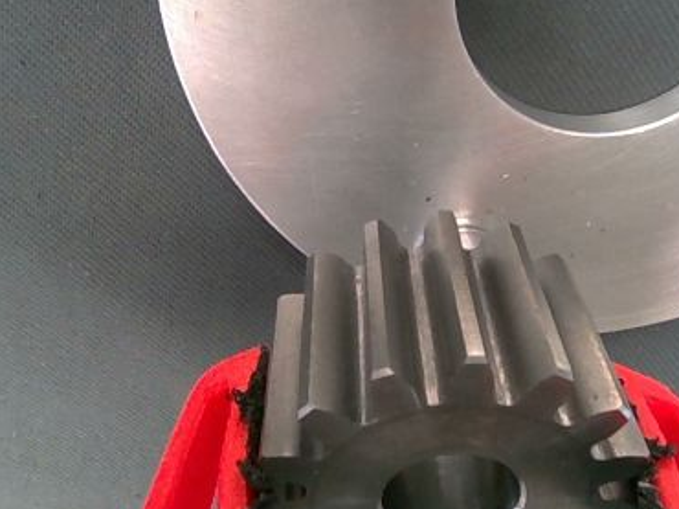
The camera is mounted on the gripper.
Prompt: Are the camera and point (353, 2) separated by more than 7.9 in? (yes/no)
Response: No

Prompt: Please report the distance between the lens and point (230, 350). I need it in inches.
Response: 5.9 in

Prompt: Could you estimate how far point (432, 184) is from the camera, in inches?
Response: 4.7 in

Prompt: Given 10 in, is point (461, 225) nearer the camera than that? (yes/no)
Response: Yes

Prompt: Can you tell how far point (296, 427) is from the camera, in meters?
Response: 0.076 m

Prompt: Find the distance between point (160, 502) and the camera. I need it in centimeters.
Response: 7.0 cm

